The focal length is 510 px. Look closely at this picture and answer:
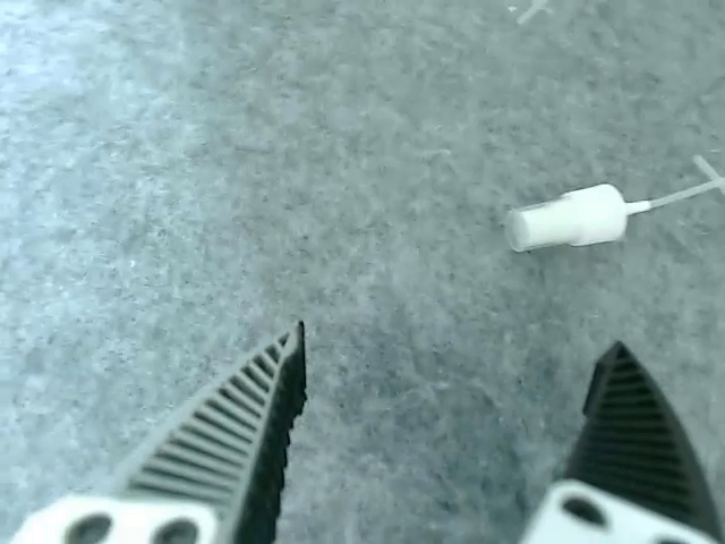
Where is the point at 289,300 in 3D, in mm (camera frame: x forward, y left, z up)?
(164, 20, -10)

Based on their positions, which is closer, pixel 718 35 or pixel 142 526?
pixel 142 526

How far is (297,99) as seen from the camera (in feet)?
0.55

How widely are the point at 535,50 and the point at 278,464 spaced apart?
158mm

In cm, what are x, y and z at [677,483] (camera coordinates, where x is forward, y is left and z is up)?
(7.3, -4.6, -3.1)

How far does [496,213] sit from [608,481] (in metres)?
0.11

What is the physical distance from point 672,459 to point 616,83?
0.483ft

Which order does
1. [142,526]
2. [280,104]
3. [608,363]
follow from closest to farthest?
1. [142,526]
2. [608,363]
3. [280,104]

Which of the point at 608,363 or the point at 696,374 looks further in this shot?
the point at 696,374

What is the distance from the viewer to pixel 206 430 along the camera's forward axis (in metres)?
0.10

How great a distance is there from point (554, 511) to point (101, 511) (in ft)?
0.21

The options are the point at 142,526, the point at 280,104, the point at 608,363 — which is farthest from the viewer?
the point at 280,104

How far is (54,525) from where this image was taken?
0.233 ft

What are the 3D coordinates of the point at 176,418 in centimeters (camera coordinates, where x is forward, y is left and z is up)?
(9.7, 3.3, -2.8)

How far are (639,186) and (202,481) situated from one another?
17.0 centimetres

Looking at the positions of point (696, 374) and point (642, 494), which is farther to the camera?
point (696, 374)

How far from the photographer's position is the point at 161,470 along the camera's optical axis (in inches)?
3.39

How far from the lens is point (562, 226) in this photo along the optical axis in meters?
0.17

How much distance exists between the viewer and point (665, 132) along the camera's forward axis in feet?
0.60

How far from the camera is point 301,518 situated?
0.523 feet

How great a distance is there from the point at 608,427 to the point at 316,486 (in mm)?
100

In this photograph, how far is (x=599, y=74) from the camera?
18.1 cm

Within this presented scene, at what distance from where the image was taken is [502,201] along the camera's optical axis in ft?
0.57
